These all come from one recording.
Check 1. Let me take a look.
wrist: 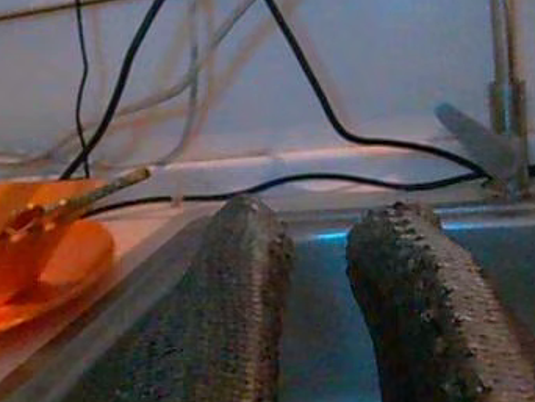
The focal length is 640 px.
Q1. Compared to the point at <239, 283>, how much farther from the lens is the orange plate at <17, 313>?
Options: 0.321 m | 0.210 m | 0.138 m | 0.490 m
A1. 0.321 m

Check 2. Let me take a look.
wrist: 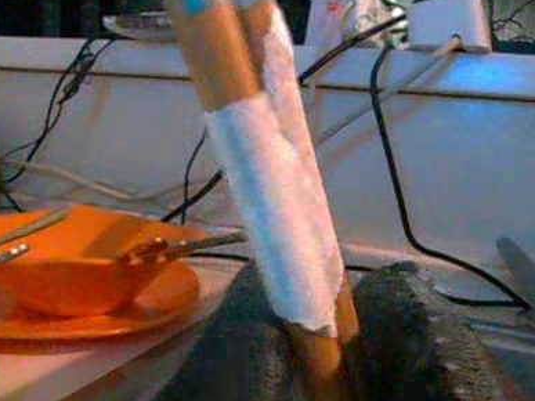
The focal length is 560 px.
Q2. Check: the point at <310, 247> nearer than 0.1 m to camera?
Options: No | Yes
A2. Yes

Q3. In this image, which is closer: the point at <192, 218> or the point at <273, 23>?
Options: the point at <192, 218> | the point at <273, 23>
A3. the point at <273, 23>

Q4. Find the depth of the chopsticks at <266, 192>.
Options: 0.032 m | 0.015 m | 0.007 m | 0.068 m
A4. 0.068 m

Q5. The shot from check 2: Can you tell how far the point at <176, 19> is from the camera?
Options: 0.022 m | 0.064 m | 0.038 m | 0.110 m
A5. 0.064 m

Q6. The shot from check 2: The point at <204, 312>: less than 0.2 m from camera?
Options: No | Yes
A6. No

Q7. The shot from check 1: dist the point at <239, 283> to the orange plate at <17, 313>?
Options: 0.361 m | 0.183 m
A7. 0.361 m

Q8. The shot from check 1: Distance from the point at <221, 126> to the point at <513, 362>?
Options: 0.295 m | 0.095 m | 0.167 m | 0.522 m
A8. 0.522 m

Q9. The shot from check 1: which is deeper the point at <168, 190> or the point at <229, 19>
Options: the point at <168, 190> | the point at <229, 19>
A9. the point at <168, 190>

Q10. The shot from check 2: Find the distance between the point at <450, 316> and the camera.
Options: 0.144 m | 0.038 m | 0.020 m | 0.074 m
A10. 0.074 m

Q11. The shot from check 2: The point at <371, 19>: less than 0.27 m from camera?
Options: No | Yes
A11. No

